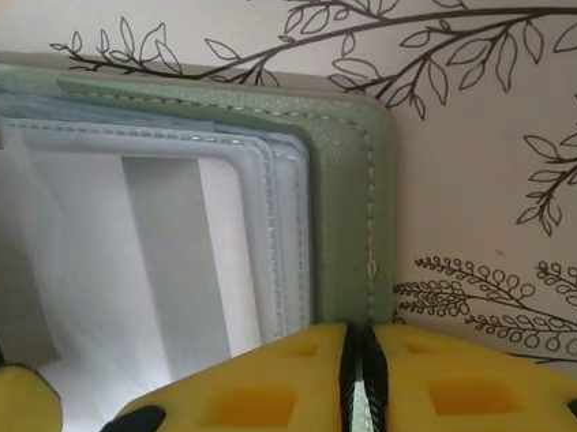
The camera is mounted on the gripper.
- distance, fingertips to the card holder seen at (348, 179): 3.3 cm.
